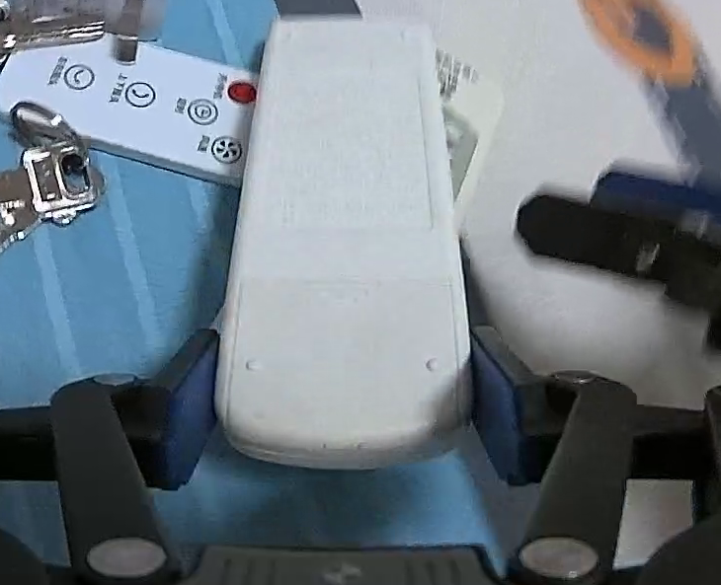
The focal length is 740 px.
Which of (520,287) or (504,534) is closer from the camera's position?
(504,534)

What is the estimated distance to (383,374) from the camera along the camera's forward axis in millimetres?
148

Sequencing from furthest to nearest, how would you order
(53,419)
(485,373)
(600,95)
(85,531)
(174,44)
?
(600,95), (174,44), (485,373), (53,419), (85,531)

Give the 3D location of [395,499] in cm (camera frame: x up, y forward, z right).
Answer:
(-5.9, 20.5, 1.0)

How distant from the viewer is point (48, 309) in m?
0.190

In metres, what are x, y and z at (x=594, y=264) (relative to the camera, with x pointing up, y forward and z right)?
(0.006, 0.179, 0.058)

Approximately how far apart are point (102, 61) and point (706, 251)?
0.182 metres

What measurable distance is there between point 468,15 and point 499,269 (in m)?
0.112

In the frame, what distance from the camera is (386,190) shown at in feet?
0.577

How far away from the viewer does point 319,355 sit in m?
0.150

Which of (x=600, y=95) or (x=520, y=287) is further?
(x=600, y=95)

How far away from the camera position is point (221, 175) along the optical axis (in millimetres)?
217

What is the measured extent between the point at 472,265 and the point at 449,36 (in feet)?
0.317

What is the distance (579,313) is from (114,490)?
0.667 ft

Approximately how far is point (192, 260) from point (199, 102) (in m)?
0.052

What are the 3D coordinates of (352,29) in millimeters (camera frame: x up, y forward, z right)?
(80, 214, -2)

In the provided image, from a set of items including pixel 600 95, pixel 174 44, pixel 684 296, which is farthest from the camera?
pixel 600 95

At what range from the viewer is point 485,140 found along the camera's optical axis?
26.1 cm

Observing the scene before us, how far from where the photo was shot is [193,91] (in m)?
0.223

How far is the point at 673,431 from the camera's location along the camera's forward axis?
3.84 inches

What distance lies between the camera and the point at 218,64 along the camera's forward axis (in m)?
0.229

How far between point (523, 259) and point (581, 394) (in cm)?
14.7

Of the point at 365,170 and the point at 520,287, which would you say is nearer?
the point at 365,170
